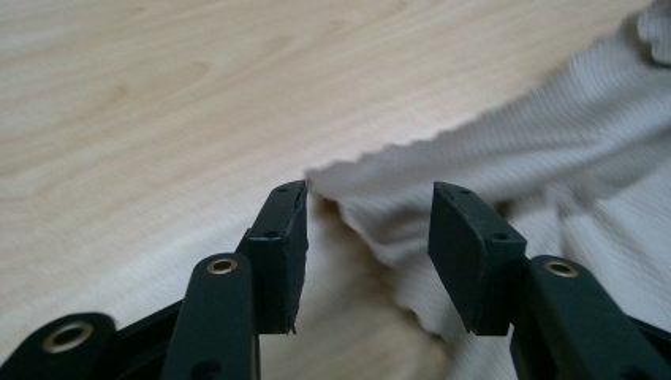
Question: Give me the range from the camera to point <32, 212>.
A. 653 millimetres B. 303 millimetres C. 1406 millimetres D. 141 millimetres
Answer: D. 141 millimetres

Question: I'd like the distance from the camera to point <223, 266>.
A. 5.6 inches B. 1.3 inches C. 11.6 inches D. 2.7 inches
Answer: D. 2.7 inches

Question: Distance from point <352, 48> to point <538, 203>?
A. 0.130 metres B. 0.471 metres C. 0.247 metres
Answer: A. 0.130 metres

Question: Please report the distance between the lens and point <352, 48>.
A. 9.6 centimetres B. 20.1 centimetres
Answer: B. 20.1 centimetres

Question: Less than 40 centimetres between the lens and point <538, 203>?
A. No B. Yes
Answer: B. Yes

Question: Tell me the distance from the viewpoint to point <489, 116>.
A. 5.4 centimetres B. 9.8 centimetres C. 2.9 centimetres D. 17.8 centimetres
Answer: D. 17.8 centimetres

